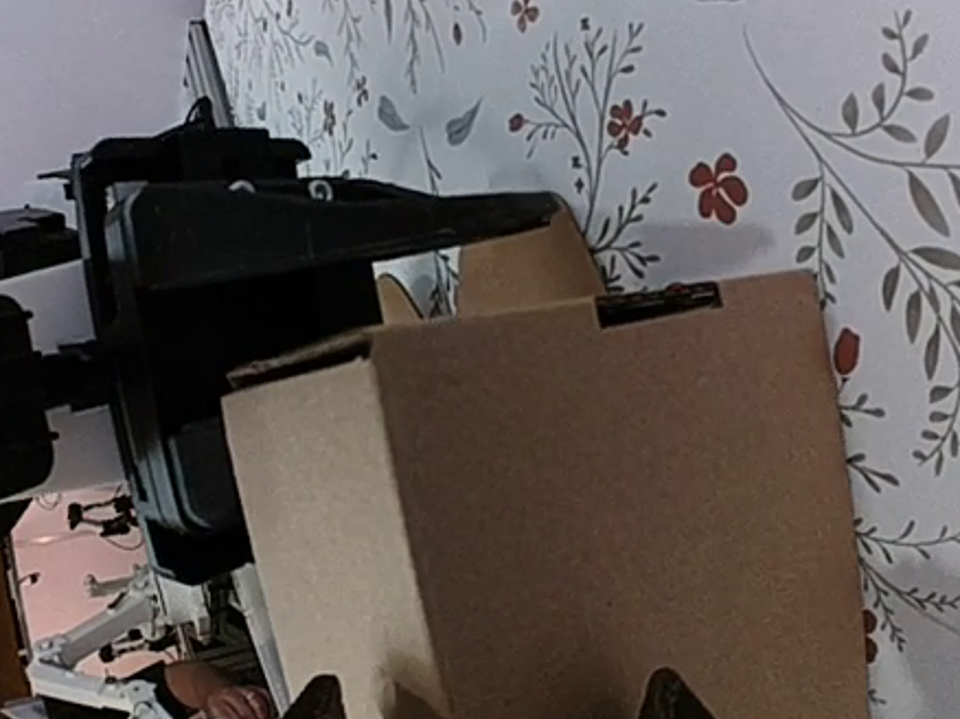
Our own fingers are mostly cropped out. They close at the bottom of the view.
Per the wrist feed, pointing the jaws at the box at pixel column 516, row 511 needs a move up.
Measured along the approach axis, the fingertips are short of the floral cloth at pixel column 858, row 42 by 0.074 m.
Along its own axes, the gripper should go toward the floral cloth by 0.072 m right and 0.084 m up.
In the gripper's forward direction, the gap from the tips to the box measures 0.009 m.
